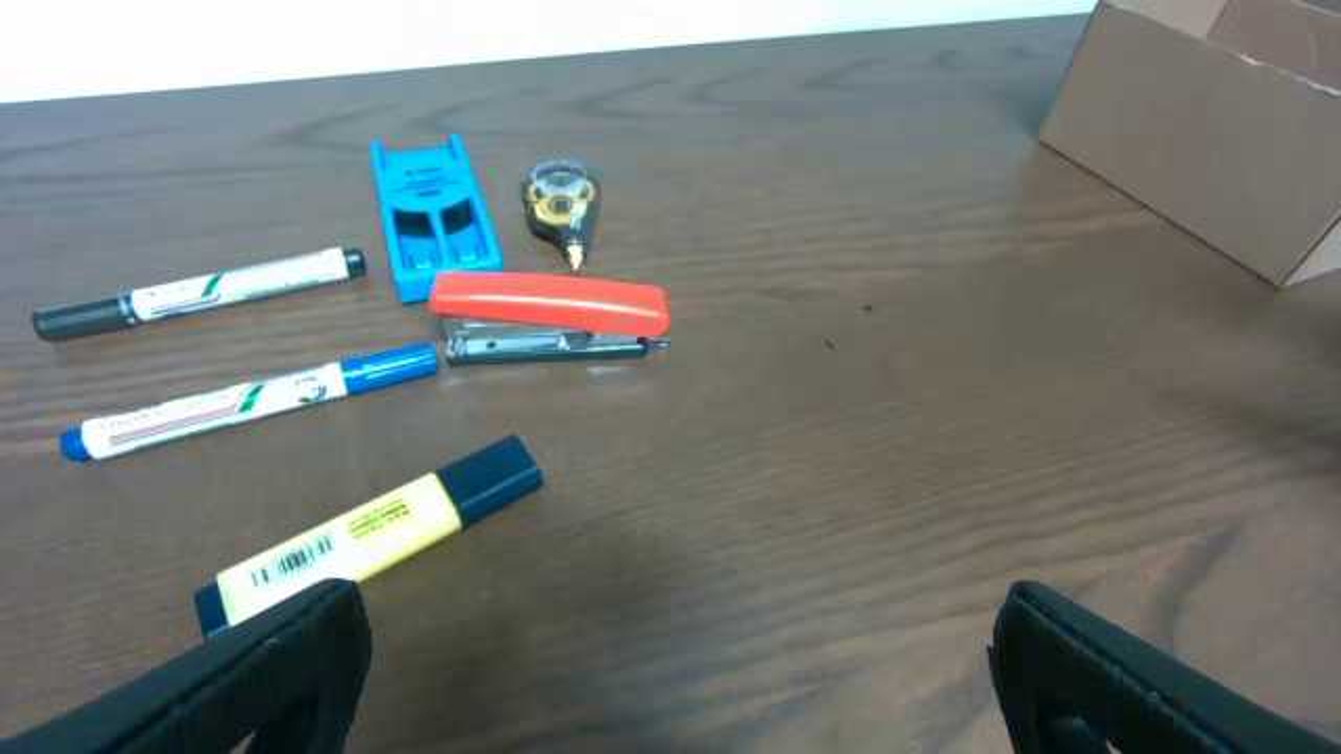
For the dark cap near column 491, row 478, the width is 3.2 cm.
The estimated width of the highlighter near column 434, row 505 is 2.3 cm.
